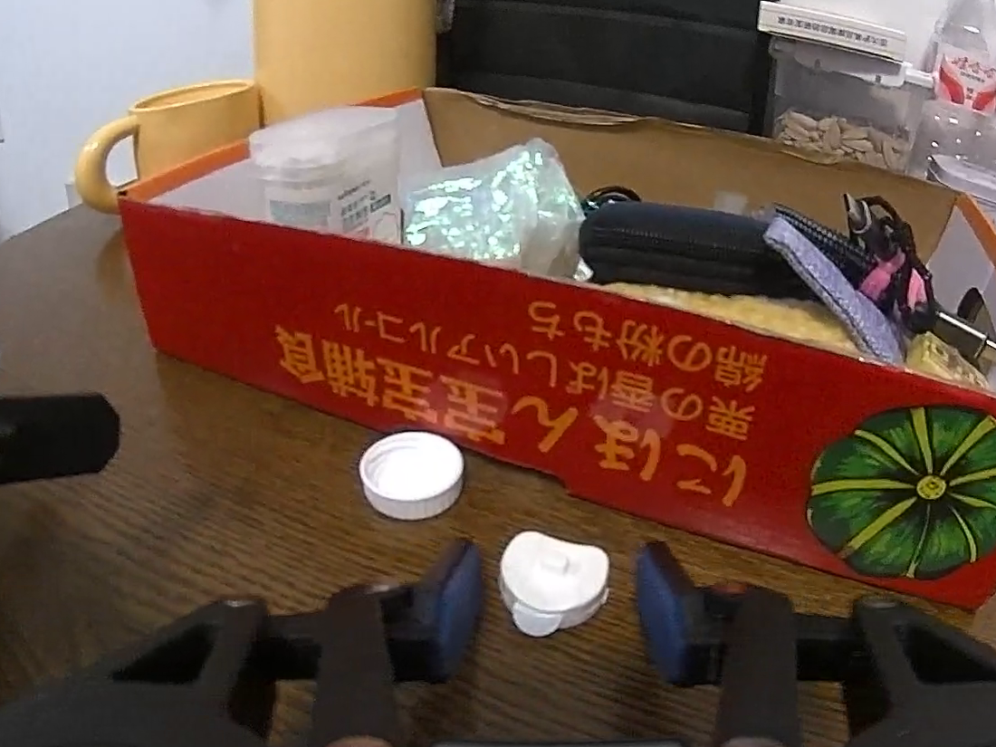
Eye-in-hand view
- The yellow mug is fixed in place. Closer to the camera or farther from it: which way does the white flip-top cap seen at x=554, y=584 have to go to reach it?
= farther
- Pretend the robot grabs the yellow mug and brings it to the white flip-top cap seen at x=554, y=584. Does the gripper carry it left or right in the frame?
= right
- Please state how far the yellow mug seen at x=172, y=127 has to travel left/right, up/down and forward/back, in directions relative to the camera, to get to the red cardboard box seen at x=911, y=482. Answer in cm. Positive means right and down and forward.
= +33.7, +19.6, -21.1
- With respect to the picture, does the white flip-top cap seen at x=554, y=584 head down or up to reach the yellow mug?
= up
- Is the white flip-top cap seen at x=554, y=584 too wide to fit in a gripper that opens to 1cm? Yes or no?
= Yes.
